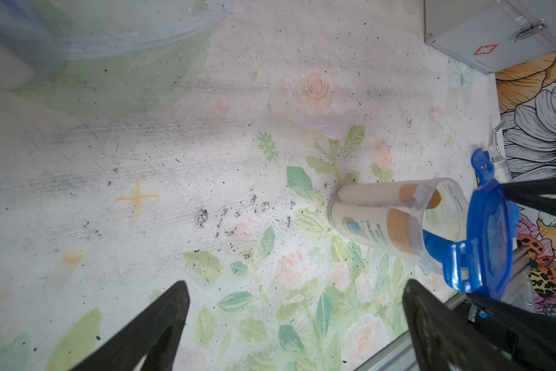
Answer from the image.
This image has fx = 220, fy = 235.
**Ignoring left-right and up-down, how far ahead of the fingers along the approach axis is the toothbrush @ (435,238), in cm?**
9.5

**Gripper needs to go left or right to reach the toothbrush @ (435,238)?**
right

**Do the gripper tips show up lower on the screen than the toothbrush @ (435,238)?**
yes

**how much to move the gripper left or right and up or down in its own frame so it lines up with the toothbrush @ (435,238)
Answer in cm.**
right: 13.0, then down: 5.9

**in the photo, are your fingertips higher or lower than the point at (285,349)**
higher

